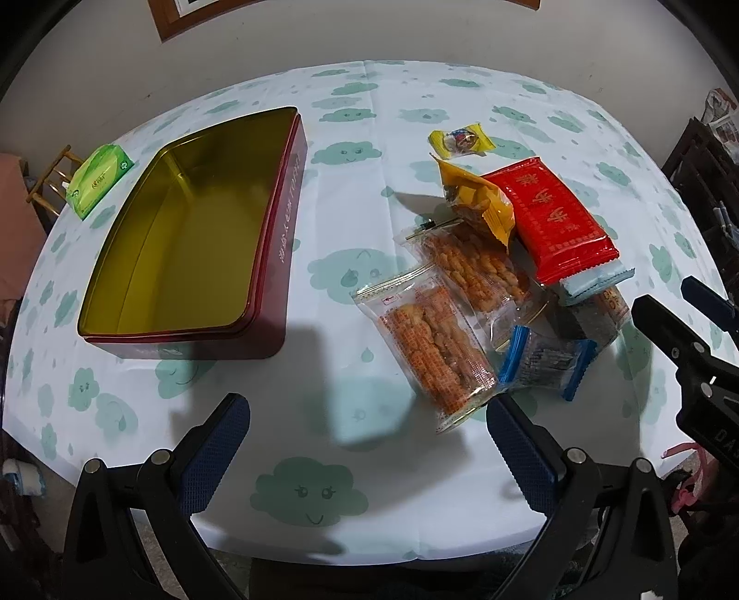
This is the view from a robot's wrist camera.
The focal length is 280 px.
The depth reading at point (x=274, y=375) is 7 inches.
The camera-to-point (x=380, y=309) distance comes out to 7 inches.
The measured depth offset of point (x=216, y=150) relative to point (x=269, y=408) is 4 inches.
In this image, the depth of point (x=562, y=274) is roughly 5 inches.
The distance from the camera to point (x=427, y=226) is 8 inches.
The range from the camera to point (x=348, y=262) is 8 inches.
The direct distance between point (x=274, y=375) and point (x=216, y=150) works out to 10 inches.
